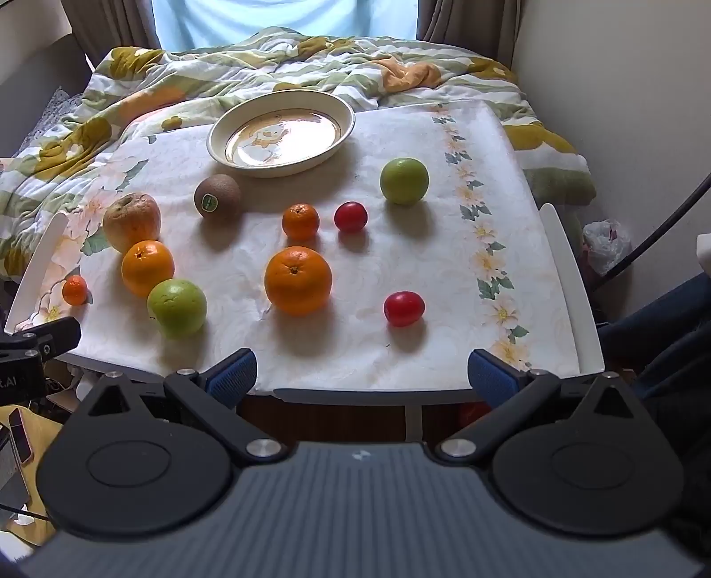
measured depth of the surface at (575,181) (mm): 545
the surface at (104,177) camera depth (mm): 401
the surface at (287,280) camera distance (mm): 257
sensor-to-surface at (254,104) distance (mm): 437
range to the surface at (139,41) (mm): 1021
the surface at (456,10) camera depth (mm): 1044
the surface at (339,235) distance to camera (mm): 333
the surface at (139,41)–the surface at (254,104) distance (mm): 1371
